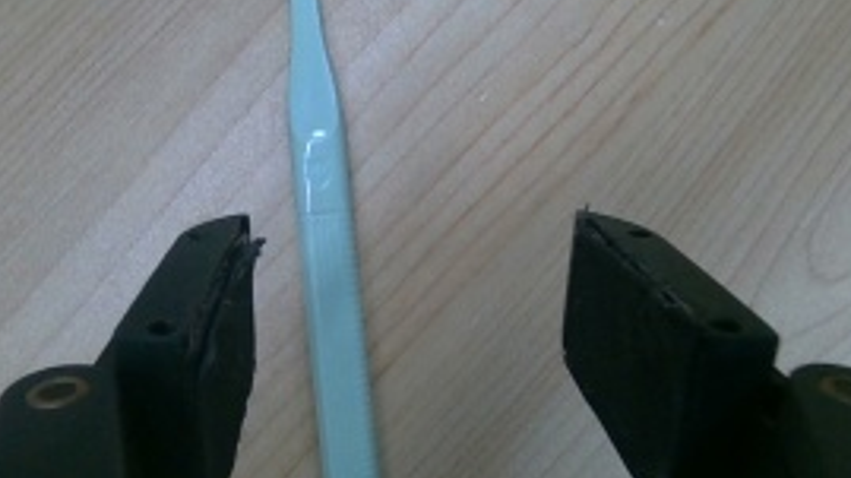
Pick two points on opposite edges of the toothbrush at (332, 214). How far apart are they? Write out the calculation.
Physical span ≈ 1.2 cm
Opposite edges: (299, 218), (353, 213)
Apparent span = √((353 - 299)² + (218 - 213)²) = 54 px
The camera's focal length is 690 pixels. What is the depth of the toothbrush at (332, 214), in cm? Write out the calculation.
Distance from the camera = focal length · physical span / apparent span = 690 · 1.2 / 54 = 15.3 cm
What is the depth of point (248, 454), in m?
0.159
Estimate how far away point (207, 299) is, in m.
0.080
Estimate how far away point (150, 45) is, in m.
0.160
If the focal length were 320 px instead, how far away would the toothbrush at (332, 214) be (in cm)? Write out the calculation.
Distance from the camera = focal length · physical span / apparent span = 320 · 1.2 / 54 = 7.1 cm
